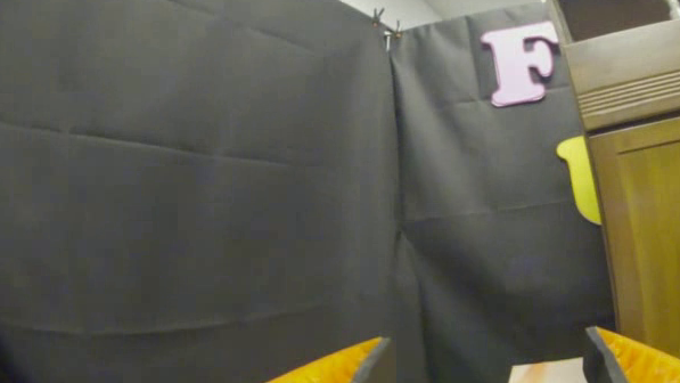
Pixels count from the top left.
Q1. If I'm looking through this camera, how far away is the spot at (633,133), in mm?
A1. 246 mm

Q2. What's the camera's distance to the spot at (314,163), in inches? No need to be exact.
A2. 30 in

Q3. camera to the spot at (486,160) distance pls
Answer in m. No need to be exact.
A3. 0.73 m

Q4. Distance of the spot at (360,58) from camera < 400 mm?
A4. nope

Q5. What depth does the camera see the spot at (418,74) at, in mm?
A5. 830 mm

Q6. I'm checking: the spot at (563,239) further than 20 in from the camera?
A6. yep

